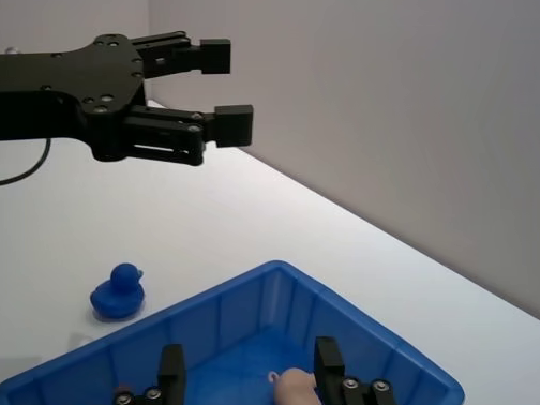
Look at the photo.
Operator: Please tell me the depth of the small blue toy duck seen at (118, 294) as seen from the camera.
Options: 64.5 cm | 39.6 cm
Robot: 39.6 cm
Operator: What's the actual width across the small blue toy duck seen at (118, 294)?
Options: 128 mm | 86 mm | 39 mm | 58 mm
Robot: 58 mm
